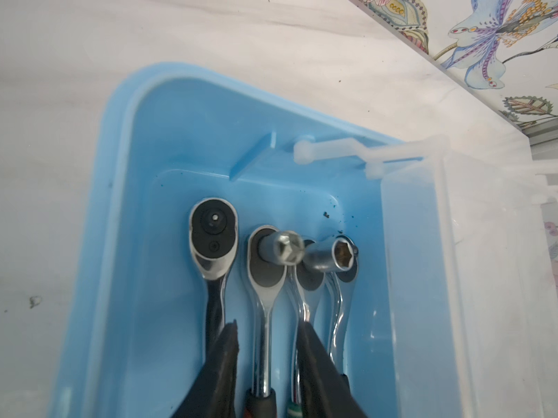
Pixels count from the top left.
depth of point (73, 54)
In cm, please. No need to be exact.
12
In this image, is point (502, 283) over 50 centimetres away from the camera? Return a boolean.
false
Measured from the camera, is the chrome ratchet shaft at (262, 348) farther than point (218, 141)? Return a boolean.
true
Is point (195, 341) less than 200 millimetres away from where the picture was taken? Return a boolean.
true
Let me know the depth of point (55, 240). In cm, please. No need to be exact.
10
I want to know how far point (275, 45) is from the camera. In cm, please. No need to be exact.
18
